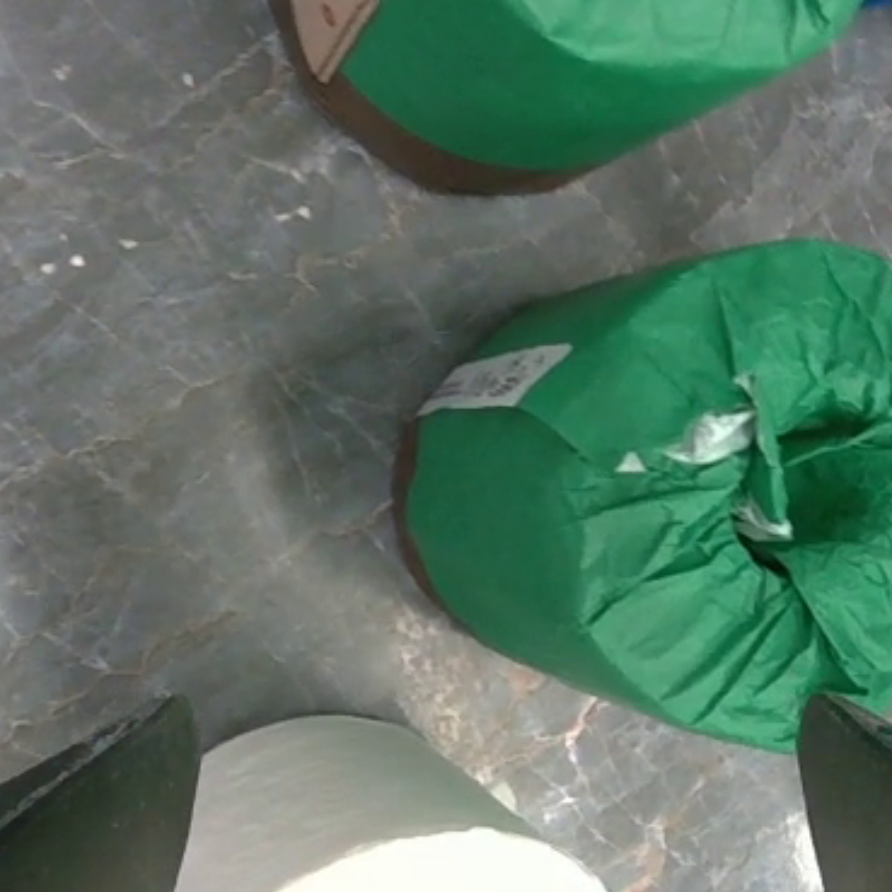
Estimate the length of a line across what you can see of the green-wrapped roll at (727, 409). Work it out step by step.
Physical size ≈ 10.3 cm
Opposite edges: (620, 700), (790, 242)
Size in pixels = √((790 - 620)² + (700 - 242)²) = 489 px
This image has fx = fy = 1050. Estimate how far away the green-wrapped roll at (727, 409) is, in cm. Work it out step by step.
Depth = focal length · physical size / size in pixels = 1050 · 10.3 / 489 = 22.1 cm
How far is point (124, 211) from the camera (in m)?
0.267
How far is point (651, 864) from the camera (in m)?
0.364
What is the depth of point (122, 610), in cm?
28.0
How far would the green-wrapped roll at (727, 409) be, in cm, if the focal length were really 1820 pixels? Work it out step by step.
Depth = focal length · physical size / size in pixels = 1820 · 10.3 / 489 = 38.3 cm
